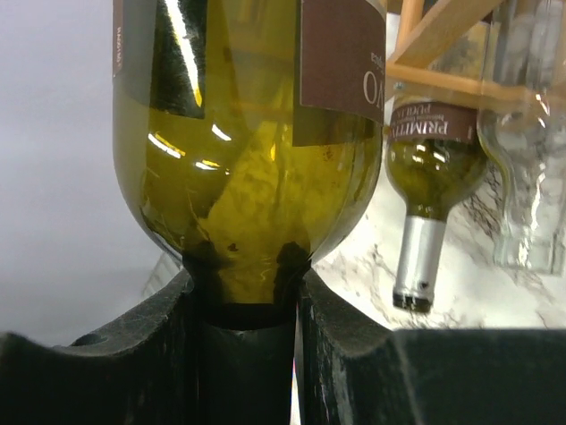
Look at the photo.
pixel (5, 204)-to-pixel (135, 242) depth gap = 14.6 cm
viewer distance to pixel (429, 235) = 28.3 cm
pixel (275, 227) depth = 8.8 cm
